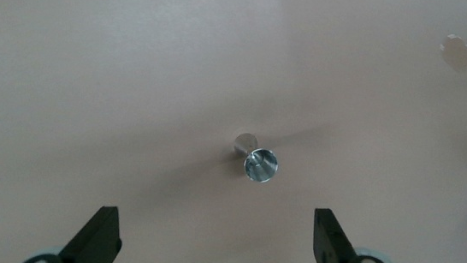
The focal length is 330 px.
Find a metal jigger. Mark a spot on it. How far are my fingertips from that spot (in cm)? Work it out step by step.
Where the fingertips would meet: pixel (218, 214), depth ≈ 16.4 cm
Metal jigger: pixel (262, 162), depth ≈ 46.6 cm
Forward = object depth - fingertip depth = 46.6 - 16.4 = 30.2 cm
Right of the fingertips ≈ 4.3 cm
Down from the fingertips ≈ 4.1 cm
Straight-line distance = √(forward² + right² + down²) = √(30.2² + 4.3² + 4.1²) = 30.8 cm
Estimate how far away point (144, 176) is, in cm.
54.5
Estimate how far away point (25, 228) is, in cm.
52.0
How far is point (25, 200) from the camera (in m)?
0.515
